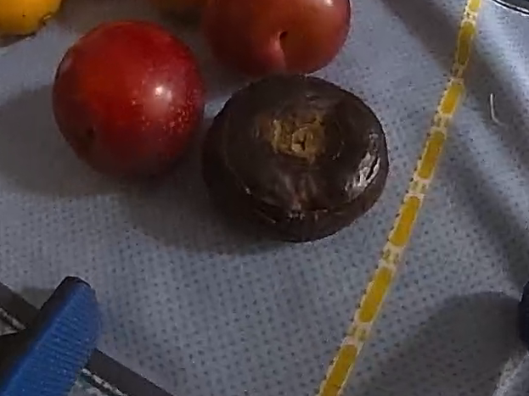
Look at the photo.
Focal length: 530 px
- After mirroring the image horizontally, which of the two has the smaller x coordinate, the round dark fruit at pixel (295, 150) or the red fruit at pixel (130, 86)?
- The round dark fruit.
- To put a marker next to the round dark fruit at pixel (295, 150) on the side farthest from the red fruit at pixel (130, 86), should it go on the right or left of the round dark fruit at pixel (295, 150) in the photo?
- Right.
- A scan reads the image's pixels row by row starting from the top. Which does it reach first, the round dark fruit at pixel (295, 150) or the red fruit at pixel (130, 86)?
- The red fruit.
